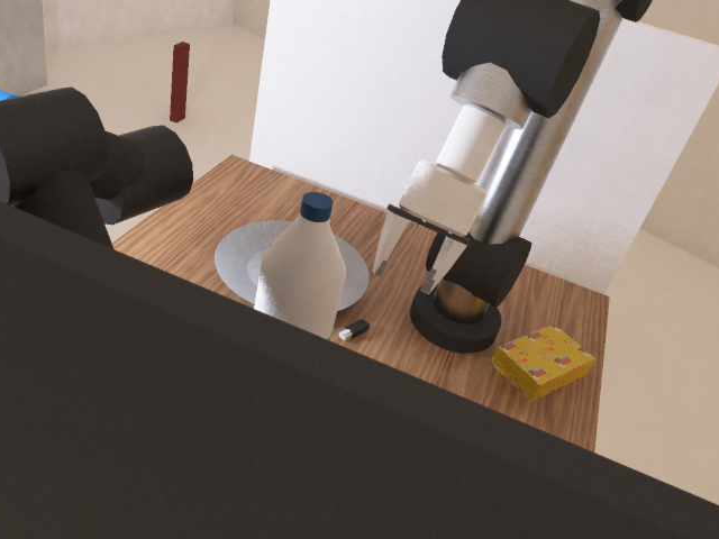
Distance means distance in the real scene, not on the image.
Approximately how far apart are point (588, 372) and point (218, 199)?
67.3cm

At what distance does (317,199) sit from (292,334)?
0.413 meters

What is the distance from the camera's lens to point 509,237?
929 mm

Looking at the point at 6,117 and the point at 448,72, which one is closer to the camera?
the point at 6,117

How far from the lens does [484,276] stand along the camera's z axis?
92.7 centimetres

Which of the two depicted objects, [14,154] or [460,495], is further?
[14,154]

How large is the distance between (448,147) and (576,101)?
276 millimetres

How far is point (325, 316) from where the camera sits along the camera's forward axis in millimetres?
697

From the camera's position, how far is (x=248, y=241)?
3.585 feet

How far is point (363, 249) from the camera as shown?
1165 mm

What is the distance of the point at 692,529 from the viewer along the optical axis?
0.220 m

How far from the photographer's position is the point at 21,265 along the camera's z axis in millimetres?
264

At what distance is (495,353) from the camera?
3.230ft

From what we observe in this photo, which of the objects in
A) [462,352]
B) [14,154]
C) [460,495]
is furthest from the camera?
[462,352]

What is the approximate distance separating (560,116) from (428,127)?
453mm

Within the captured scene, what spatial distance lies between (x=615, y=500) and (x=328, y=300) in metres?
0.477

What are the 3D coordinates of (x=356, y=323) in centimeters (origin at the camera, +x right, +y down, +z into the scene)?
(-0.4, 7.9, 98.6)

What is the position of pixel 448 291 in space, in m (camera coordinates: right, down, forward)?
(0.128, 0.032, 0.985)

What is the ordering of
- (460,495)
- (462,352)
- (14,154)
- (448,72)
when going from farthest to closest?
1. (462,352)
2. (448,72)
3. (14,154)
4. (460,495)

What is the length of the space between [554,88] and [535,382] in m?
0.451

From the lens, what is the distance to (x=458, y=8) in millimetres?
636

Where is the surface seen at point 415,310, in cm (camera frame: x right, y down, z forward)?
(8.3, 6.1, 102.0)
